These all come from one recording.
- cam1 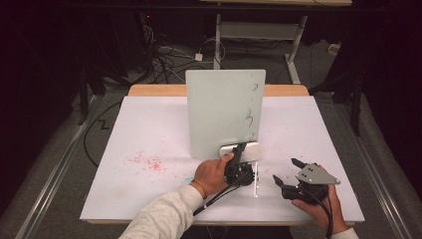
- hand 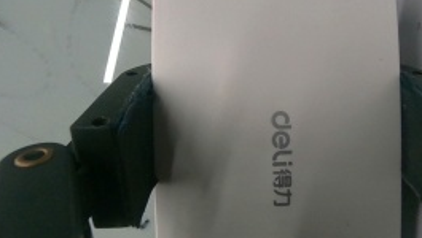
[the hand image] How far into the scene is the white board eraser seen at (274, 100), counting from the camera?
8.8cm
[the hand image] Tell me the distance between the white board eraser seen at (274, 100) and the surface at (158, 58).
3.3cm
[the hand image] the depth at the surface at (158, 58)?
9.3cm
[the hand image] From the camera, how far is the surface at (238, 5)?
8.9cm
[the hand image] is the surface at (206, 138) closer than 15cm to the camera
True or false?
true
